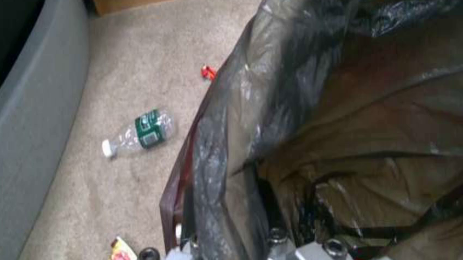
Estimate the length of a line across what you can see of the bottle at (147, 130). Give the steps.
True size ≈ 19.0 cm
Edges: (103, 153), (172, 118)
Size in pixels = √((172 − 103)² + (153 − 118)²) = 77 px
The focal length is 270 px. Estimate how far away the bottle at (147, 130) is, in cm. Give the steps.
Distance from the camera = focal length × true size / size in pixels = 270 × 19.0 / 77 = 66.6 cm
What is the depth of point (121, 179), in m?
0.689
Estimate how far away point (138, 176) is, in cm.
68.2
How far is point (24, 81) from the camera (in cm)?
59.5
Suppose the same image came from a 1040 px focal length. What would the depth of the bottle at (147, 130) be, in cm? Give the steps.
Distance from the camera = focal length × true size / size in pixels = 1040 × 19.0 / 77 = 256.6 cm
